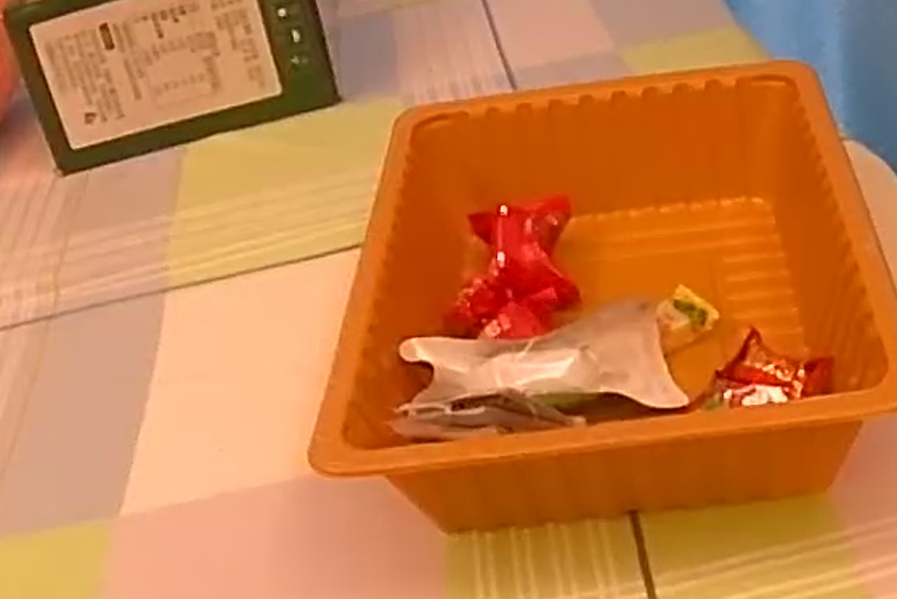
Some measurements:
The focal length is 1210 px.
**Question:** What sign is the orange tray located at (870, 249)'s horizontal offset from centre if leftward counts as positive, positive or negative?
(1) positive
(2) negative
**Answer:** (2)

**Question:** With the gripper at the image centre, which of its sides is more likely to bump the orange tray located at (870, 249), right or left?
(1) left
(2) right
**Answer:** (2)

